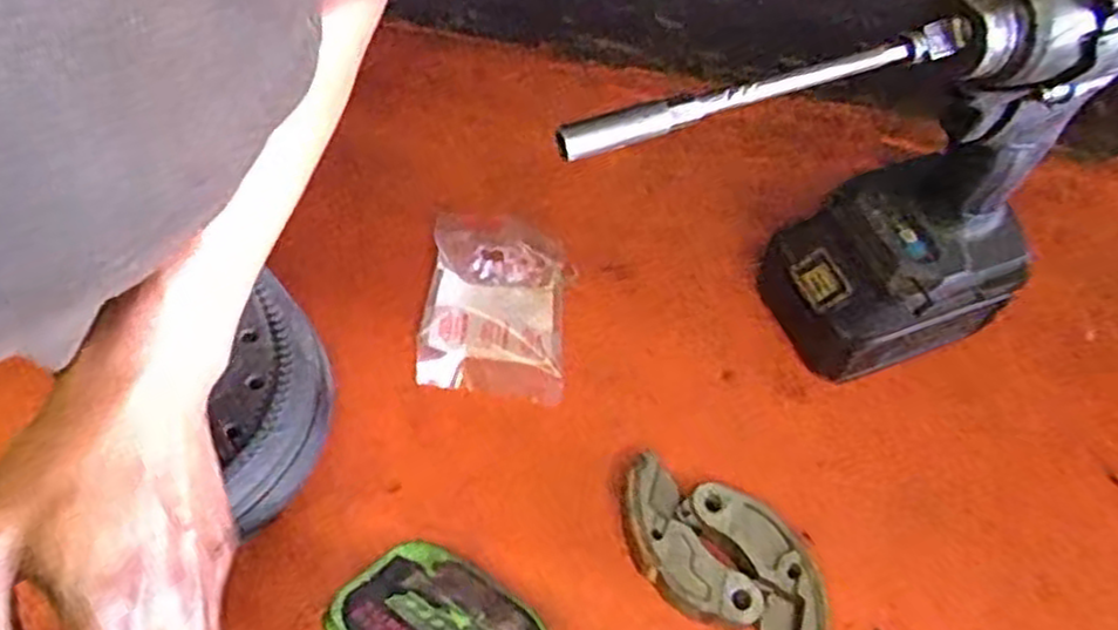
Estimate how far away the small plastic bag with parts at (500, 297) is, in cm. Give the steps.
Endpoints: (490, 218), (490, 394)
Real size ≈ 9.9 cm
Size in pixels = 394 - 218 = 176 px
Focal length ≈ 860 px
Depth = focal length * real size / size in pixels = 860 * 9.9 / 176 = 48.4 cm
